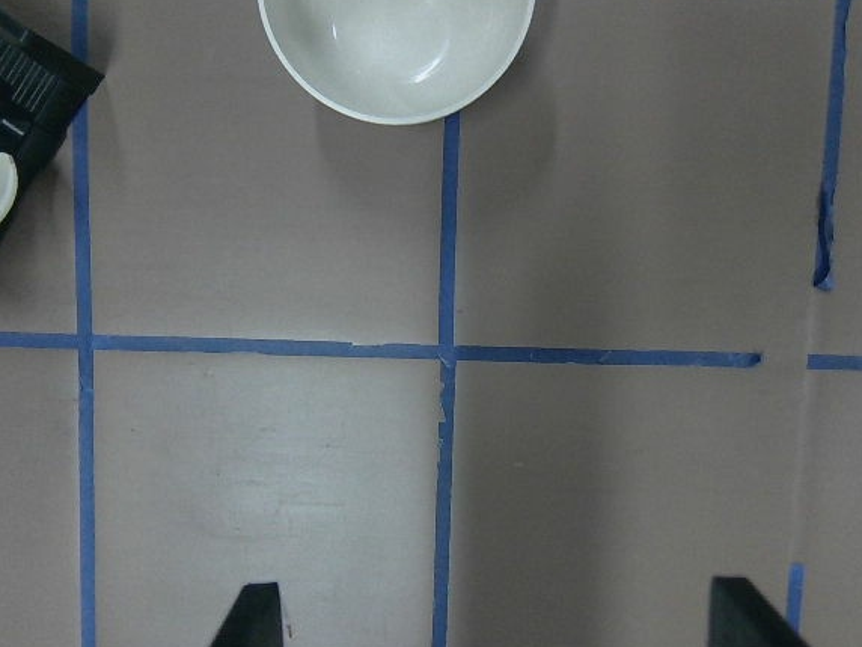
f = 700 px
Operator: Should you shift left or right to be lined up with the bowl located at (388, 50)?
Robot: left
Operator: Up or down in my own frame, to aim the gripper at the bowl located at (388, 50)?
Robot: up
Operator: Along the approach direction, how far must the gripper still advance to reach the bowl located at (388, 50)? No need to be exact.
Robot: approximately 30 centimeters
